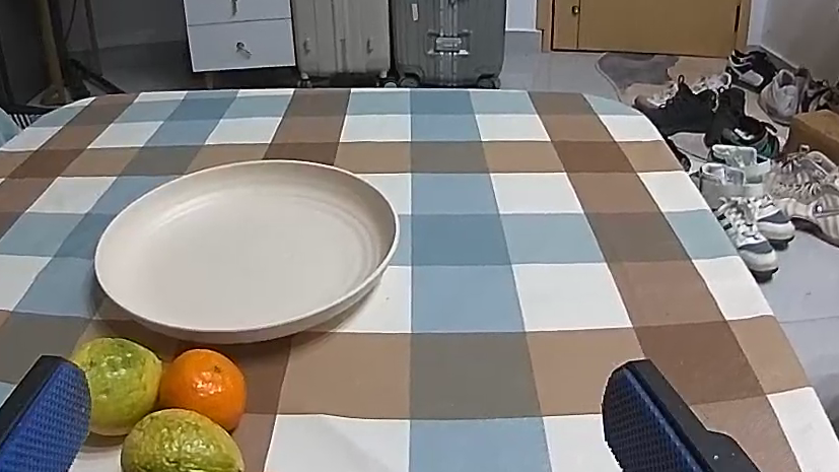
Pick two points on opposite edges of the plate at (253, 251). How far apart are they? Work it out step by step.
Physical span ≈ 23.9 cm
Opposite edges: (96, 275), (397, 229)
Span in the image = √((397 - 96)² + (275 - 229)²) = 304 px
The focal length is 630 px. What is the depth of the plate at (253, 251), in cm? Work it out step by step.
Depth = focal length · physical span / span in the image = 630 · 23.9 / 304 = 49.5 cm
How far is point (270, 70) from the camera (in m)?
2.587
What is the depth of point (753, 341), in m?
0.375
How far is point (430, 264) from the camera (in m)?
0.488
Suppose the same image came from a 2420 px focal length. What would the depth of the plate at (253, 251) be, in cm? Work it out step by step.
Depth = focal length · physical span / span in the image = 2420 · 23.9 / 304 = 190.3 cm
